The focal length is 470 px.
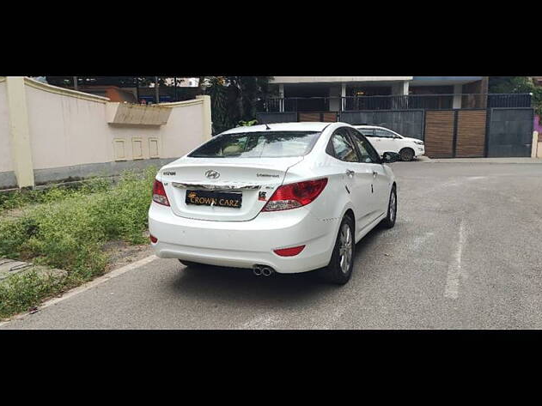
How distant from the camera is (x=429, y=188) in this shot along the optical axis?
1192 cm

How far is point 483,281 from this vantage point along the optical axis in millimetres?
4783

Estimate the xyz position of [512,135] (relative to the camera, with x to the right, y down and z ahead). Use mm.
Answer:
(12181, -3425, 23818)

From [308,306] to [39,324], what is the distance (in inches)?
89.2

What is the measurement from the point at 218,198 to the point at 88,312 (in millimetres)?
1512

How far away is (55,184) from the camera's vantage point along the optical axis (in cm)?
986

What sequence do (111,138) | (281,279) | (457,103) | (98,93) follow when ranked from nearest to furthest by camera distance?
(281,279), (111,138), (98,93), (457,103)

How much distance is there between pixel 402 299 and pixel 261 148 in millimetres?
2000

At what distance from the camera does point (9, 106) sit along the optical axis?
361 inches

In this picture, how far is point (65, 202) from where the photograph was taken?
7175 mm

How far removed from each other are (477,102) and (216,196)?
27637 mm

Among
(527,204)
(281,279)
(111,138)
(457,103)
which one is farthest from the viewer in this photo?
(457,103)

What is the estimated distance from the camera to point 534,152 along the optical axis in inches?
950

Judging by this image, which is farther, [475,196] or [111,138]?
[111,138]

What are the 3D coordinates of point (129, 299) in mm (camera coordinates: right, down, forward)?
(-1324, 907, 4398)

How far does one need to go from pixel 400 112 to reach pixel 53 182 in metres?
18.8

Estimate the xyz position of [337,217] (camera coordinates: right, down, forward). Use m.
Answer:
(0.61, 0.14, 4.37)

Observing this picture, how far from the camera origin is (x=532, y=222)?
299 inches

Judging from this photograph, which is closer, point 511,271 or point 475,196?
point 511,271

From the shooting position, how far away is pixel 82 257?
5.27m

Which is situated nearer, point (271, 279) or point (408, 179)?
point (271, 279)

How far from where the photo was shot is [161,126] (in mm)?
14384

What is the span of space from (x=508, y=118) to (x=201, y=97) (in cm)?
1610
